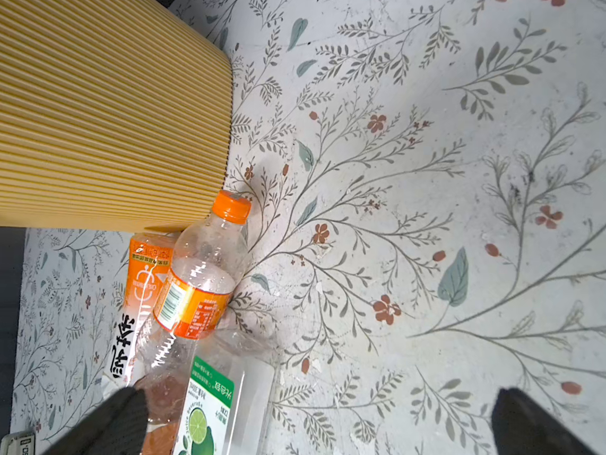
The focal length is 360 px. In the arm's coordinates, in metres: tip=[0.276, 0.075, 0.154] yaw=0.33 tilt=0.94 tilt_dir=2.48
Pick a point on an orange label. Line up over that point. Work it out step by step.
Orange label: pixel (188, 309)
Where the gripper would land: (467, 354)
Offset right in the image ≈ -0.200 m
Offset up in the image ≈ 0.025 m
Image right, in the arm's axes = (cos(yaw), sin(yaw)) = (cos(0.33), sin(0.33)) = (0.946, 0.324)
Image up, in the arm's axes = (-sin(yaw), cos(yaw)) = (-0.324, 0.946)
Move = offset right × image right + offset up × image up = -0.200 × (0.946, 0.324) + 0.025 × (-0.324, 0.946) = (-0.197, -0.041) m
Goal = tip + move = (0.276, 0.075) + (-0.197, -0.041) = (0.079, 0.034) m
Length of the move = √((-0.197)² + (-0.041)²) = 0.201 m
Lined up already (within 0.02 m)? 0.201 ≥ 0.02, so no
